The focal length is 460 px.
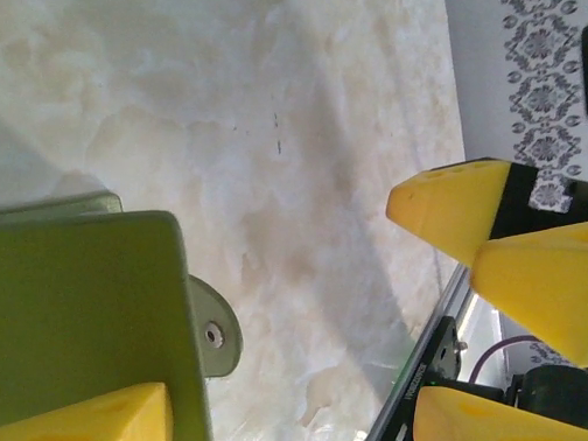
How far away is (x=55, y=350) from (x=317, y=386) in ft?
0.655

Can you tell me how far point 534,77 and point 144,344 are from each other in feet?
1.821

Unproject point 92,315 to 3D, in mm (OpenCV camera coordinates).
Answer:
(-41, 19, 91)

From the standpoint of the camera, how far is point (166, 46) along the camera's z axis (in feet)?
0.592

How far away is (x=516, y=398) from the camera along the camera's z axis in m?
0.341

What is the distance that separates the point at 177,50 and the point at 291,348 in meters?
0.156

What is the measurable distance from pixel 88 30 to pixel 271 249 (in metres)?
0.125

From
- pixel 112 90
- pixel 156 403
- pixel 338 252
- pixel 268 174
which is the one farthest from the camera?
pixel 338 252

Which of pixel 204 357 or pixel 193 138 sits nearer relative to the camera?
pixel 204 357

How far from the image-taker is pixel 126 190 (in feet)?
0.542

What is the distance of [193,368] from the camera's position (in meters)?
0.091

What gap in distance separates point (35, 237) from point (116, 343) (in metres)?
0.027

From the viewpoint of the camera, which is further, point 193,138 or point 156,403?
point 193,138

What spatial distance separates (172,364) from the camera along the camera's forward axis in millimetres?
90

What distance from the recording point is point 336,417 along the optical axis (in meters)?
0.285

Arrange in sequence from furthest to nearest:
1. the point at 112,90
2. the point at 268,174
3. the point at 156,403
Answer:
the point at 268,174, the point at 112,90, the point at 156,403

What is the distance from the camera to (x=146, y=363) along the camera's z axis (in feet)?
0.297

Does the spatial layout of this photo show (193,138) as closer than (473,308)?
Yes

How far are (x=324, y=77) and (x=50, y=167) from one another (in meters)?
0.177

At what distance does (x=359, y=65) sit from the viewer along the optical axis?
31.3cm

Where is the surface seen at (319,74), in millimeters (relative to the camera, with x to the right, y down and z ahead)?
(15, -85, 271)

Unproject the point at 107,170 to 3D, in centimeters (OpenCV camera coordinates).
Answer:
(-6.5, -1.7, 15.9)

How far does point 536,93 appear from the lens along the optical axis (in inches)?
20.72
